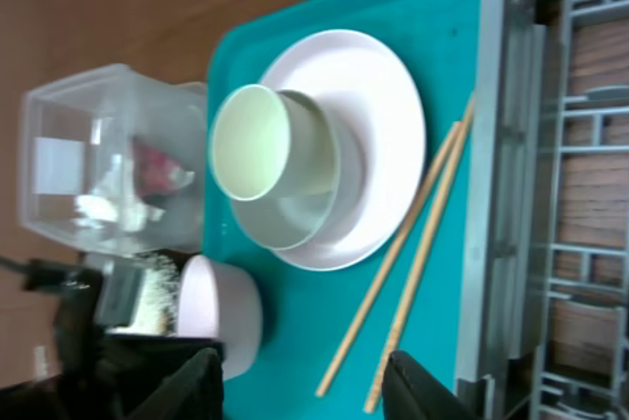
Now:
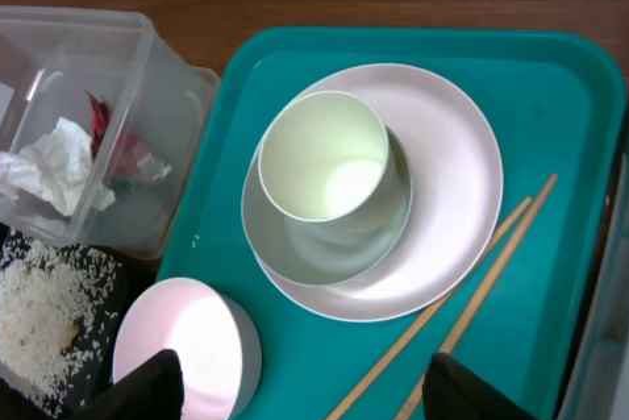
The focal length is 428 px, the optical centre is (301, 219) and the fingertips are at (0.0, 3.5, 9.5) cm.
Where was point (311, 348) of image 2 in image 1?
[310, 299]
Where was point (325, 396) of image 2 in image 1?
[331, 336]
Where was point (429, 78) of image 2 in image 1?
[347, 36]
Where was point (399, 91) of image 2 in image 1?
[331, 54]
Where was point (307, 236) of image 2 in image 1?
[291, 204]
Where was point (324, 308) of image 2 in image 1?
[314, 263]
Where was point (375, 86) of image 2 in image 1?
[313, 56]
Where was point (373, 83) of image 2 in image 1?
[310, 54]
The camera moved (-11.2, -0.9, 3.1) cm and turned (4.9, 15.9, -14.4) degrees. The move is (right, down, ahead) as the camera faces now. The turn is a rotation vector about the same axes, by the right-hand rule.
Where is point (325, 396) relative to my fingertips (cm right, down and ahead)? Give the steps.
Same point in image 1: (331, 336)
Lens distortion: small
Corrected for the turn = (331, 336) rotated by (-4.9, -15.9, 14.4) degrees = (174, 369)
Disparity in x = 174 - 325 = -151 px
Pixels from centre = 174 - 301 = -127 px
Depth = (focal length * move right - pixels from centre * move ahead) / disparity = (428 * (-11.2) - (-127) * 3.1) / (-151) = (-4793.6 - (-393.7)) / (-151) = -4399.9 / (-151) = 29.1 cm
Right of the camera = (x - centre x) * depth / focal length = (325 - 301) * 29.1 / 428 = 1.6 cm
Down from the camera = (y - centre y) * depth / focal length = (396 - 219) * 29.1 / 428 = 12.0 cm
Offset = (right, down, depth) - fingertips = (1.6, 12.0, 29.1) - (0.0, 3.5, 9.5) = (1.6, 8.5, 19.6) cm
Between the fingers? no
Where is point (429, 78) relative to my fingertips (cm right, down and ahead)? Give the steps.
Same point in image 1: (347, 36)
Lens distortion: small
Corrected for the turn = (347, 36) rotated by (-4.9, -15.9, 14.4) degrees = (267, 80)
Disparity in x = 267 - 429 = -162 px
Pixels from centre = 267 - 301 = -34 px
Depth = (focal length * move right - pixels from centre * move ahead) / disparity = (428 * (-11.2) - (-34) * 3.1) / (-162) = (-4793.6 - (-105.4)) / (-162) = -4688.2 / (-162) = 28.9 cm
Right of the camera = (x - centre x) * depth / focal length = (429 - 301) * 28.9 / 428 = 8.6 cm
Down from the camera = (y - centre y) * depth / focal length = (78 - 219) * 28.9 / 428 = -9.5 cm
Offset = (right, down, depth) - fingertips = (8.6, -9.5, 28.9) - (0.0, 3.5, 9.5) = (8.6, -13.0, 19.4) cm
Between the fingers? no
